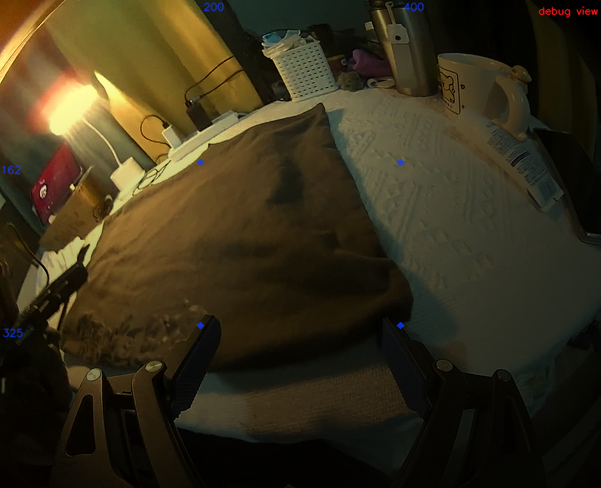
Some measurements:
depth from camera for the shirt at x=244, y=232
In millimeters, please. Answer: 183
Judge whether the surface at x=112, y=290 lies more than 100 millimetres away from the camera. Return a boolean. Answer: True
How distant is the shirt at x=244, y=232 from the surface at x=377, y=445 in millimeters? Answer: 174
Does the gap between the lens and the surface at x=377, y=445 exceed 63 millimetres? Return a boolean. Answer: True
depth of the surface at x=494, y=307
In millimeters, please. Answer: 94
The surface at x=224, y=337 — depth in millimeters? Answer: 144
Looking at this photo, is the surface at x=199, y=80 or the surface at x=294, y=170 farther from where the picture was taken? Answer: surface at x=199, y=80
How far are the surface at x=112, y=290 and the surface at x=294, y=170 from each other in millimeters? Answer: 293
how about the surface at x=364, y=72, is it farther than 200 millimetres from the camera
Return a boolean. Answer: True
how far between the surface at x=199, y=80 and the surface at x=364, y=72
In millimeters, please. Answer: 372
